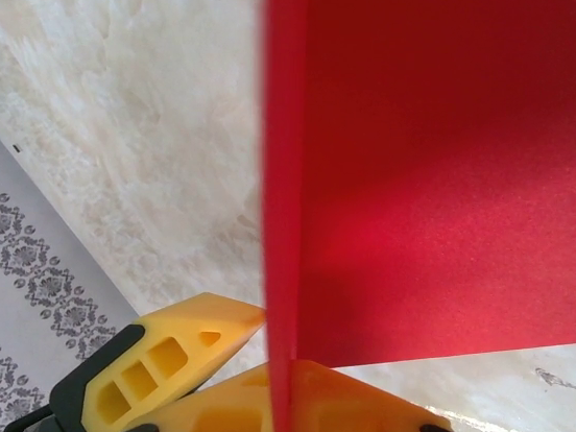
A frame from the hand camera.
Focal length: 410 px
The paper at <446, 158> appears at a camera distance of 0.10 meters.
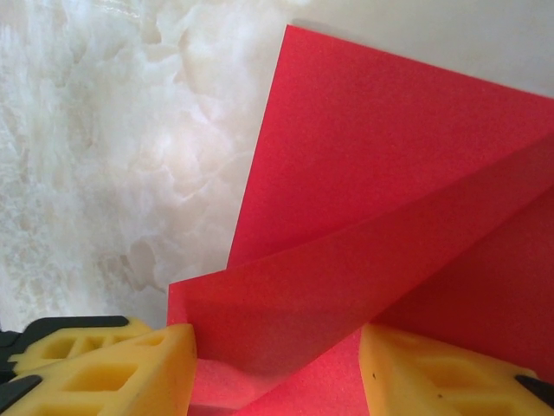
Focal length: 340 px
The surface at <88, 260> appears at a camera distance of 0.22 meters.
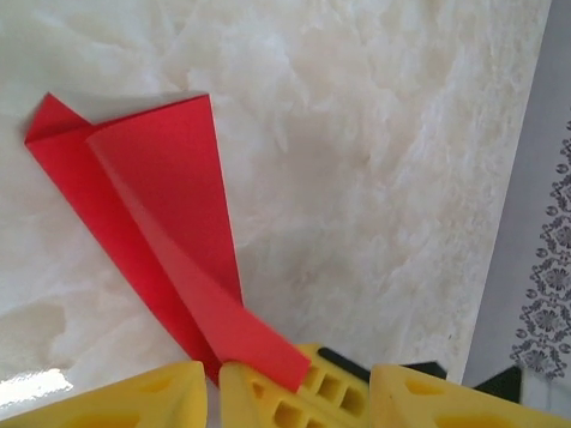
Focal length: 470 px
The surface at <254, 5> appears at a camera distance of 0.20 meters.
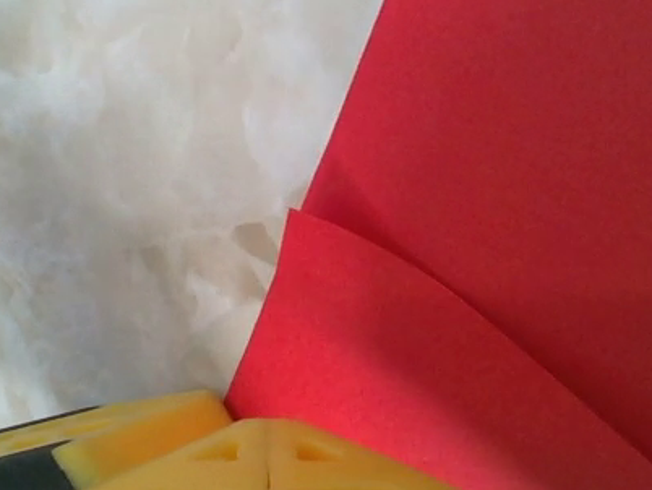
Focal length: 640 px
The surface at <132, 81> appears at a camera distance of 0.13 meters.
